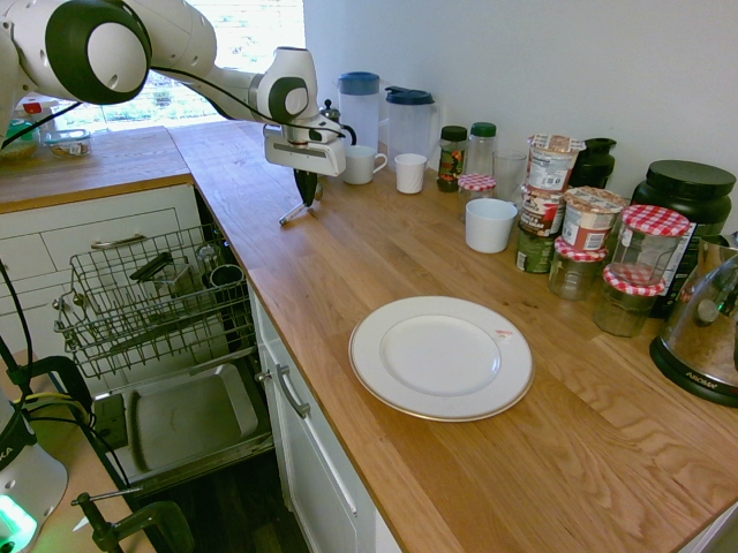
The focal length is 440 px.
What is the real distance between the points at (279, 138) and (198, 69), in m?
0.357
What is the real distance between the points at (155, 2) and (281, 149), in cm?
46.7
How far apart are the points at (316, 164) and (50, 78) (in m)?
0.558
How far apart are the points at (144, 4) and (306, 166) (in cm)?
48.7
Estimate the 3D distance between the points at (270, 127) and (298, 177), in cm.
12.6
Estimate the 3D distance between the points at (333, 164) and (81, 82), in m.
0.544
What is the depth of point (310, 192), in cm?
104.4
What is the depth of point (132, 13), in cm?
50.5
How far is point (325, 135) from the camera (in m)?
0.912
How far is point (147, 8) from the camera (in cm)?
53.7
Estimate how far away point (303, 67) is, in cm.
85.9
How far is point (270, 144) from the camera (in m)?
1.012
